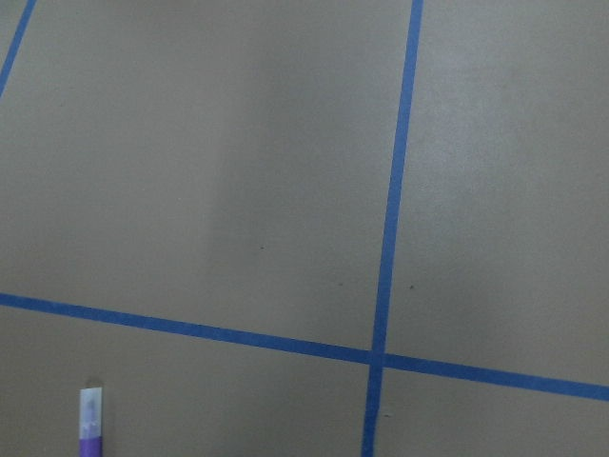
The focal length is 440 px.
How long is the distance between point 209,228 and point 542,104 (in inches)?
11.74

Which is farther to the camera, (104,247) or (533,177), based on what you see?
(104,247)

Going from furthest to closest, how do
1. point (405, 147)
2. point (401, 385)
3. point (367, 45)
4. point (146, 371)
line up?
point (367, 45)
point (405, 147)
point (146, 371)
point (401, 385)

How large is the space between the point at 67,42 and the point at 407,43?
1.106ft

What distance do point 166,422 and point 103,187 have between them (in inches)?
8.21

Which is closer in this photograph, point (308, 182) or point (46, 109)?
point (308, 182)

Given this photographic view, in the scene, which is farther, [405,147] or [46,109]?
[46,109]

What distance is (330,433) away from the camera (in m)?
0.320

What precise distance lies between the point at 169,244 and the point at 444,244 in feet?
0.744

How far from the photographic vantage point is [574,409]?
305mm

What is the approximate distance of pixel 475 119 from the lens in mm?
370

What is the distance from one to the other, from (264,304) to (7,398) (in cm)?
22.3

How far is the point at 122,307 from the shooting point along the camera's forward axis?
364mm

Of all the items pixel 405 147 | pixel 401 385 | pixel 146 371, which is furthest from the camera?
pixel 405 147

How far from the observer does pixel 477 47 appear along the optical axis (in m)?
0.387

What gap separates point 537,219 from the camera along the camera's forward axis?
342 mm

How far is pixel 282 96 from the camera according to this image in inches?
15.64

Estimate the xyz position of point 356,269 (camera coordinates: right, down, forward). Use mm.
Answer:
(41, 34, 349)

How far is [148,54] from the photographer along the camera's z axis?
0.427m

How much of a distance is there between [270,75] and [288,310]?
0.703 feet

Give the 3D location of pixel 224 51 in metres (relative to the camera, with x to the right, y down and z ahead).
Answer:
(-0.077, -0.166, 0.417)

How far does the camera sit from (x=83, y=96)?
423mm

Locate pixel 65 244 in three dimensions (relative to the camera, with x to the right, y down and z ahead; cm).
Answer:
(-21.0, 1.5, 38.4)
